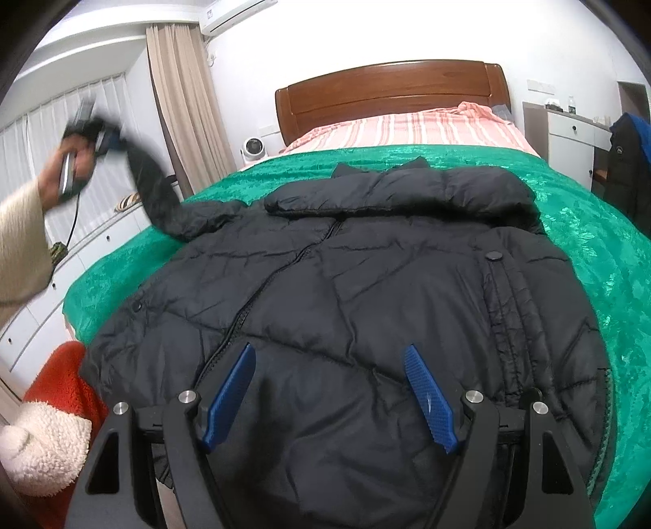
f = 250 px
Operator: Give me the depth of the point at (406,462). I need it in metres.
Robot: ~0.099 m
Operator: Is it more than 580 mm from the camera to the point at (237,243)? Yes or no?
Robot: No
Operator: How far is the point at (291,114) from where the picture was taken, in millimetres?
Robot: ~1869 mm
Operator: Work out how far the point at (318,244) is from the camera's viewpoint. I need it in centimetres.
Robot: ~24.5 cm
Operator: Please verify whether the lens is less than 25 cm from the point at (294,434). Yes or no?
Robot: Yes
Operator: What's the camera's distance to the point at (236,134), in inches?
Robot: ~87.4 in
